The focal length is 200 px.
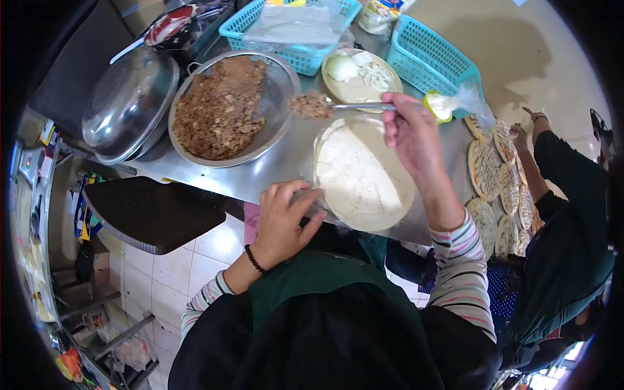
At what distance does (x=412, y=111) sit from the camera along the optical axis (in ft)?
0.67

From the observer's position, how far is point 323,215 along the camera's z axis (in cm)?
29.8

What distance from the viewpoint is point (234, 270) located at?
28.9 centimetres

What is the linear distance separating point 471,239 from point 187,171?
526 millimetres

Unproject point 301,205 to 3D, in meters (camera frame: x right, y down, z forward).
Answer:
(-0.019, 0.003, 0.272)

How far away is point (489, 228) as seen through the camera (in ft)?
1.45

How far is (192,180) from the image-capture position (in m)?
0.33

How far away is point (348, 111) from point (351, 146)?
3.13 inches

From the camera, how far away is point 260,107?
0.30 meters

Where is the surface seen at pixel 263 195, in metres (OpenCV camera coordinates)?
(-0.077, -0.011, 0.285)

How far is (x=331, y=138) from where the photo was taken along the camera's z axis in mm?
317

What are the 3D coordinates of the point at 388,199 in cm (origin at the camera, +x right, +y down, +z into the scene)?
(12.4, -0.6, 32.4)

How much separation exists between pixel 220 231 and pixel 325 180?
877mm

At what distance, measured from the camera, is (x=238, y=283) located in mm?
274

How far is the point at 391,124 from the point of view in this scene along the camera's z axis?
228 millimetres
